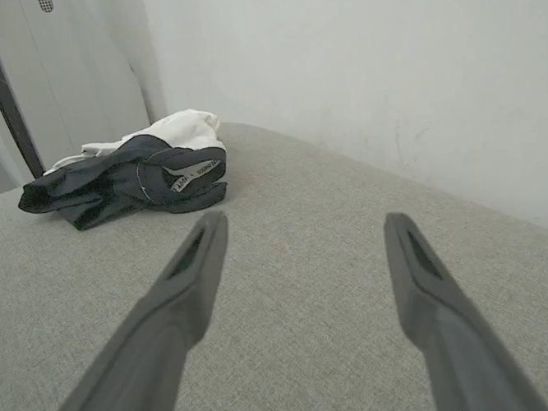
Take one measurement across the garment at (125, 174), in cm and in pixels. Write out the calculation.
True size: about 19.3 cm
Opposite edges: (21, 198), (225, 152)
Size in the image = sqrt((225 - 21)^2 + (198 - 152)^2) = 209 px
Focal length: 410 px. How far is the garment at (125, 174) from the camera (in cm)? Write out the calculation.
Depth = focal length * true size / size in the image = 410 * 19.3 / 209 = 37.9 cm
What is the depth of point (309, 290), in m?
0.28
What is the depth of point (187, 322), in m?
0.08
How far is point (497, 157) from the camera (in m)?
0.51
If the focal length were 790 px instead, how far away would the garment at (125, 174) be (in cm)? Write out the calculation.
Depth = focal length * true size / size in the image = 790 * 19.3 / 209 = 73.0 cm
